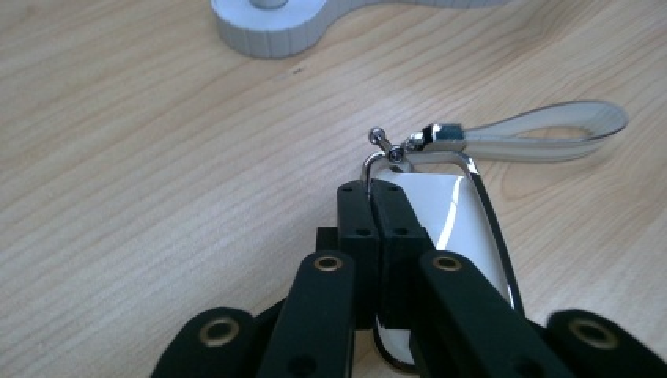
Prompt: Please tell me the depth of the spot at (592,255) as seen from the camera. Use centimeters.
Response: 18 centimeters.

